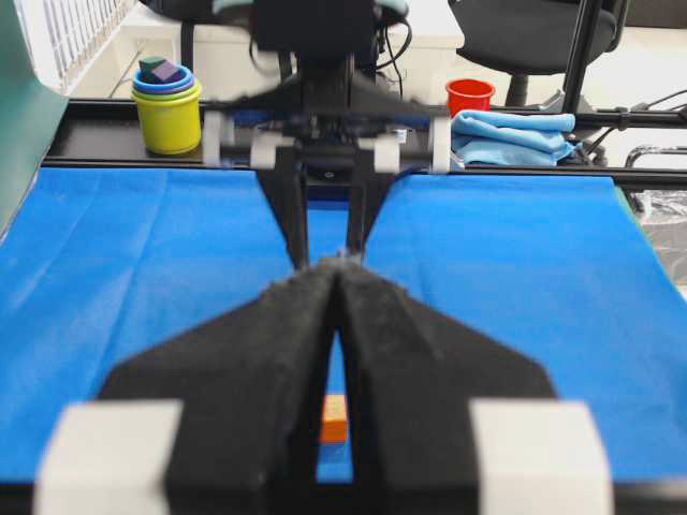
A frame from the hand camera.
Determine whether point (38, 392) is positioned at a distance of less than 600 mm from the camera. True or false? True.
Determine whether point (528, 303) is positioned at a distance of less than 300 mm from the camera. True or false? False.
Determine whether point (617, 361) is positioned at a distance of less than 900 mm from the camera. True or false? True.
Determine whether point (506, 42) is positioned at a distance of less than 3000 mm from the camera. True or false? True.
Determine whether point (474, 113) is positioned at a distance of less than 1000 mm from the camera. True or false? True.
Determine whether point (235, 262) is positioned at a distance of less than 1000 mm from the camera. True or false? True.
